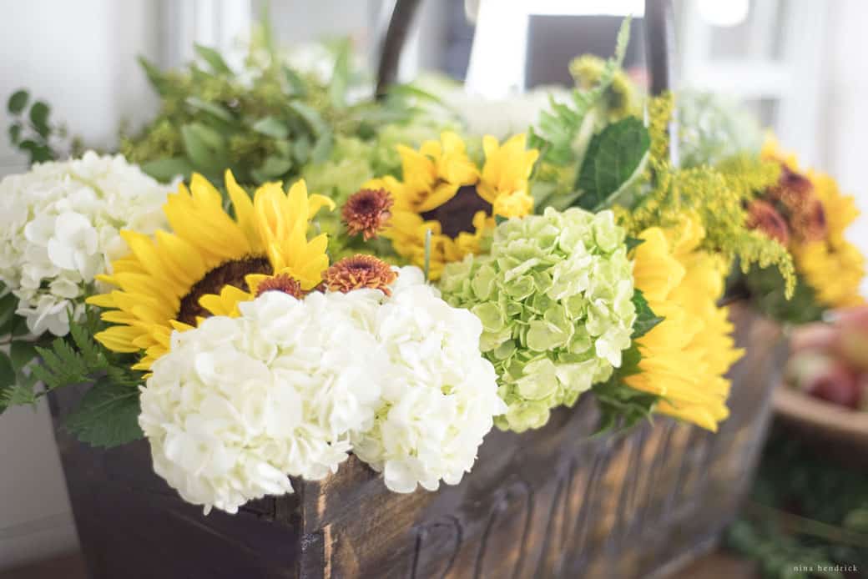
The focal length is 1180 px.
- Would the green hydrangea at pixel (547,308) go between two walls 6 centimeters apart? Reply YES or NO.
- NO
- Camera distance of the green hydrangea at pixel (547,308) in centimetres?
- about 74.5 centimeters
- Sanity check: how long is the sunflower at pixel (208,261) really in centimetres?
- about 16.8 centimeters
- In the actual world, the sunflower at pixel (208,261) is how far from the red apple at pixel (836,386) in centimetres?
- about 79.5 centimeters
